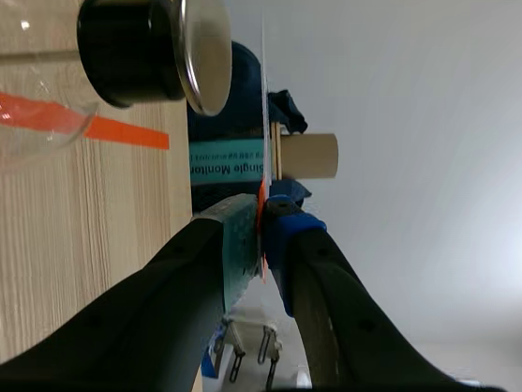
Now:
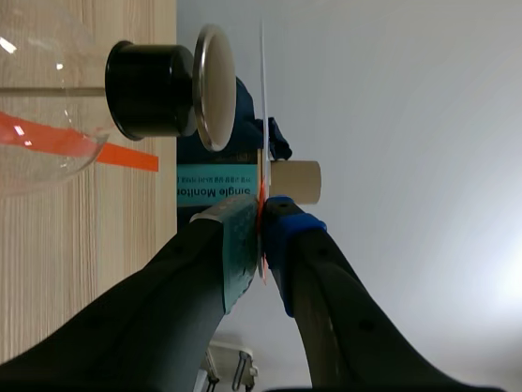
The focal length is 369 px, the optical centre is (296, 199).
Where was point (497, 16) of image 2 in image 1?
out of view
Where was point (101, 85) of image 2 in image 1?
[75, 47]
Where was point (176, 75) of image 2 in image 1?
[158, 31]
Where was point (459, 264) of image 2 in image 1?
[484, 237]
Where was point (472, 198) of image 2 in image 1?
[499, 168]
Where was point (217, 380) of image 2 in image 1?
[243, 353]
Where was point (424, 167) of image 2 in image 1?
[447, 137]
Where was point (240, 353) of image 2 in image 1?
[264, 327]
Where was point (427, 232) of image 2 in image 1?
[451, 204]
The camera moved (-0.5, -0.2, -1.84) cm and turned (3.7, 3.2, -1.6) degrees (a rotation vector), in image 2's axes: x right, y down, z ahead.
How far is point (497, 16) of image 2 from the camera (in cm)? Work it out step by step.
Match in image 1: out of view, so can't triangulate
Estimated depth ≈ 79.6 cm
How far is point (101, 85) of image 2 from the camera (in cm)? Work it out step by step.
Match in image 1: (75, 47)
Lens distortion: small
Corrected for the turn = (75, 47) rotated by (-3.7, -3.2, 1.6) degrees = (56, 63)
Parallax in x = 56 - 101 = -45 px
Pixels from centre = 56 - 296 = -240 px
Depth = (focal length × move right - pixels from centre × move ahead) / parallax = (369 × (-0.5) - (-240) × (-1.84)) / (-45) = (-184.5 - 441.6) / (-45) = -626.1 / (-45) = 13.9 cm
